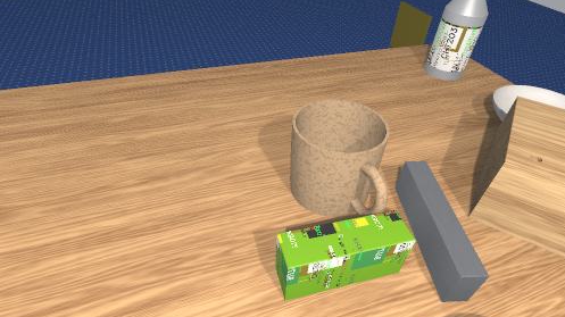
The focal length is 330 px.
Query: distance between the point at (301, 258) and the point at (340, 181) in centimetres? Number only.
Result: 8.6
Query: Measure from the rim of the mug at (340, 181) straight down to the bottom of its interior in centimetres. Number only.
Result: 7.8
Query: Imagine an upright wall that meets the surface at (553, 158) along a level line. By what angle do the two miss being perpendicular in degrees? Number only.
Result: 0
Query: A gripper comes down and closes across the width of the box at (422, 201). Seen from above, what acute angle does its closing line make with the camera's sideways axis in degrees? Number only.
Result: 4
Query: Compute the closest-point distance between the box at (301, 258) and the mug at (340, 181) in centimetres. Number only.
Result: 0.5
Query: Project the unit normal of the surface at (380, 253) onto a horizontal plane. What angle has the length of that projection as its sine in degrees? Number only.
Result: 89
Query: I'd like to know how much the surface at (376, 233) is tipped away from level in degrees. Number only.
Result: 0
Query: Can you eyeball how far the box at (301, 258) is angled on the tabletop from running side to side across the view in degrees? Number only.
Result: 15
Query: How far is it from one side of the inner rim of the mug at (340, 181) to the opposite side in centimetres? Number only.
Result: 8.3
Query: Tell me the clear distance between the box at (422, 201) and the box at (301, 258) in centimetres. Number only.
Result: 2.7
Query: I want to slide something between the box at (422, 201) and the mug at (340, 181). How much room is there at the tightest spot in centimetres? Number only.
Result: 2.9
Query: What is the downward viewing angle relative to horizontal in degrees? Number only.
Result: 40
